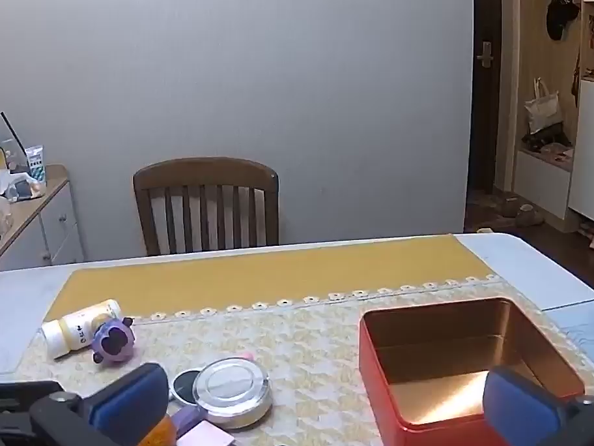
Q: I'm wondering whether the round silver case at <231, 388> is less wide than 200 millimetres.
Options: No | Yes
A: Yes
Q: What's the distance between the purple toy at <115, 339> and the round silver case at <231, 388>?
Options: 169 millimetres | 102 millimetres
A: 169 millimetres
